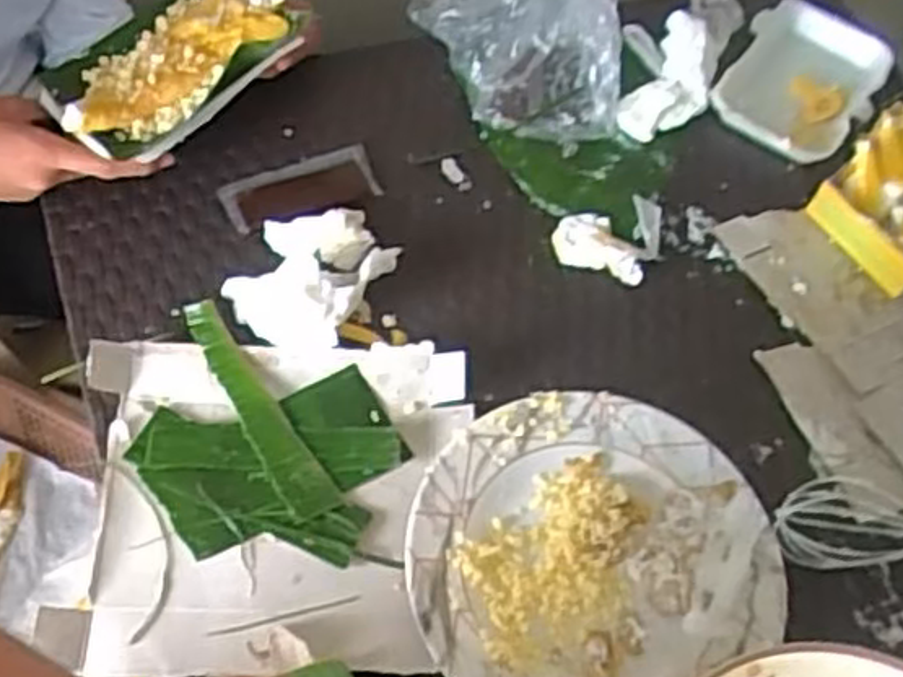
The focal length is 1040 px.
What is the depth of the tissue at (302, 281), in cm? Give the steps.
Edges: (359, 210), (260, 339)
True span ~ 11.3 cm
Span in the image = sqrt((359 - 260)**2 + (339 - 210)**2) = 163 px
Distance = focal length * true span / span in the image = 1040 * 11.3 / 163 = 72.1 cm
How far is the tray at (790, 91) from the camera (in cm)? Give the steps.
Edges: (841, 17), (764, 146)
True span ~ 12.8 cm
Span in the image = sqrt((841 - 764)**2 + (146 - 17)**2) = 150 px
Distance = focal length * true span / span in the image = 1040 * 12.8 / 150 = 88.7 cm
